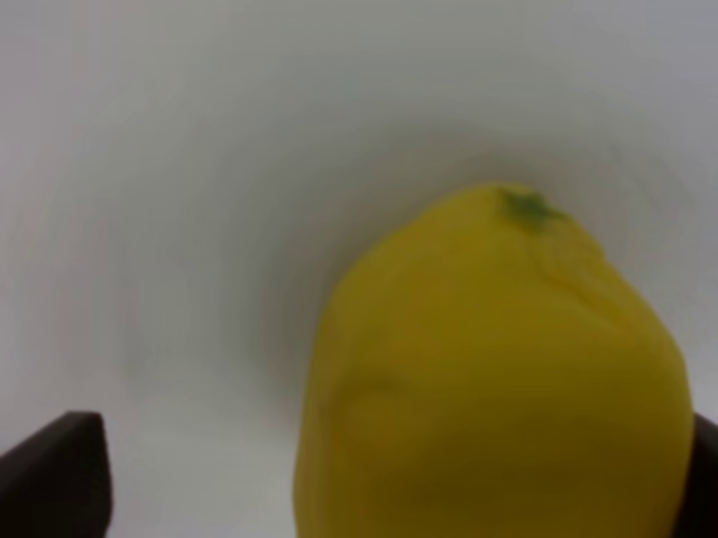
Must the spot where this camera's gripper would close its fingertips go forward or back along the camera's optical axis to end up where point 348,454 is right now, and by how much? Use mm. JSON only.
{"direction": "back", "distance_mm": 28}

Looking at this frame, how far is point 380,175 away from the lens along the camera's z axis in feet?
0.423

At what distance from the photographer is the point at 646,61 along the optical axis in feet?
0.417

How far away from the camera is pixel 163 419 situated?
0.475 feet

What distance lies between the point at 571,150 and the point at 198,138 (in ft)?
0.232

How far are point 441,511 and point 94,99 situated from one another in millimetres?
88

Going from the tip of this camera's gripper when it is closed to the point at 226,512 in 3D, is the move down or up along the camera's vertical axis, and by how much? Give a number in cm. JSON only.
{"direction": "down", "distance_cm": 2.4}

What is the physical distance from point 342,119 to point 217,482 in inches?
3.37

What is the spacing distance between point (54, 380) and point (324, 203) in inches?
2.59

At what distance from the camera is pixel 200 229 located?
0.424 ft

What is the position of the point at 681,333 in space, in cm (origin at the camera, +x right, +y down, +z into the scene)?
(7.2, 1.3, 15.2)

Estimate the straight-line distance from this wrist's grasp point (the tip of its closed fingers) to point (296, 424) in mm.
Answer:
34

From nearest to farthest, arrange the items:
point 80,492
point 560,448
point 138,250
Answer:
point 560,448, point 80,492, point 138,250

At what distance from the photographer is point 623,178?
0.136 m

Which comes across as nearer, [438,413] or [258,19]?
[438,413]

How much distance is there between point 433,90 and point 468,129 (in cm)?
1.0

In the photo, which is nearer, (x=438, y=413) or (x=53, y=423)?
(x=438, y=413)

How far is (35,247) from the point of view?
127mm

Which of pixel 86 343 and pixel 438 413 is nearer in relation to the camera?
pixel 438 413

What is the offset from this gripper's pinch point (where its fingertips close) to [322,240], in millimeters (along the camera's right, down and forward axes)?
(-12, -37, 13)

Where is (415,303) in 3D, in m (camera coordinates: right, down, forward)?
(0.008, 0.004, 0.095)

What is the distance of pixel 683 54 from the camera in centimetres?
12.7

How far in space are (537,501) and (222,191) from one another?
7.7 cm

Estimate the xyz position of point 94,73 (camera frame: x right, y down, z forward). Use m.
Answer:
(-0.045, -0.034, 0.116)

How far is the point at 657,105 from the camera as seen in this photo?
0.429ft

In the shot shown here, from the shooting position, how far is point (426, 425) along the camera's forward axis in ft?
0.283

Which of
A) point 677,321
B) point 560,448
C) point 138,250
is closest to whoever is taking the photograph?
point 560,448
